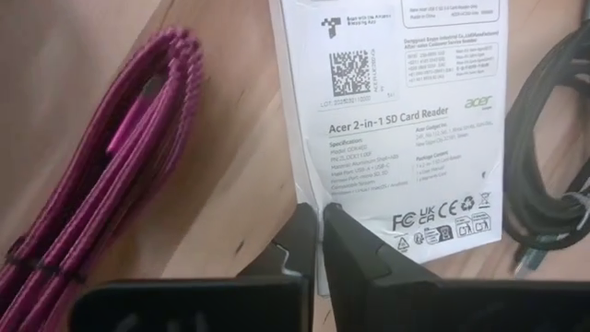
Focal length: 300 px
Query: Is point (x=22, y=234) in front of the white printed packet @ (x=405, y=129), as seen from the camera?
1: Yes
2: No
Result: 1: Yes
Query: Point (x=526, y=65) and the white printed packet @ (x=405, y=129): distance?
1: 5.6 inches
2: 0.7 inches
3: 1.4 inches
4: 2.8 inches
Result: 4: 2.8 inches
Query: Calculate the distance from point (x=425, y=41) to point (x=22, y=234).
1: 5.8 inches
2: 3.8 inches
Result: 1: 5.8 inches
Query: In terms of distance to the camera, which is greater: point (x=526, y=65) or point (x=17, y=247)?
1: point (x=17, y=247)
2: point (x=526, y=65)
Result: 2: point (x=526, y=65)
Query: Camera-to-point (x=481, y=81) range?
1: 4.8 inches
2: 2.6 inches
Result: 1: 4.8 inches
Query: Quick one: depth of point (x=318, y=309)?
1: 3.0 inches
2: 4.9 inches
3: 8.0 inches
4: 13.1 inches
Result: 2: 4.9 inches
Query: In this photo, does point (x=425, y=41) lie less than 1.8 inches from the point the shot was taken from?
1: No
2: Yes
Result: 1: No
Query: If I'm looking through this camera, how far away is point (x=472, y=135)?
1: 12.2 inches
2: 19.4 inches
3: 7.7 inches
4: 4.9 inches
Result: 4: 4.9 inches
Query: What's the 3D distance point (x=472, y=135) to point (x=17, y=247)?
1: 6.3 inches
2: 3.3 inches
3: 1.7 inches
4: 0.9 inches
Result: 1: 6.3 inches
